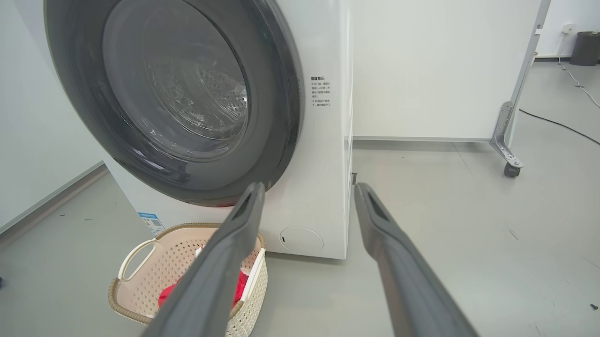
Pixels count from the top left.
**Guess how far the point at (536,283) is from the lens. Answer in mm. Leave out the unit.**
487

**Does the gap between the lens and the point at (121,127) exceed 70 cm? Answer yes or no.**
no

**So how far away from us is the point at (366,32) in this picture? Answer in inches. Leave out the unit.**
30.8

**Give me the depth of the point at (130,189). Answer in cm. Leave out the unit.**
58.1

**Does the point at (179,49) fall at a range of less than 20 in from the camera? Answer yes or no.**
yes

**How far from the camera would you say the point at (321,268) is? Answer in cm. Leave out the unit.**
57.7

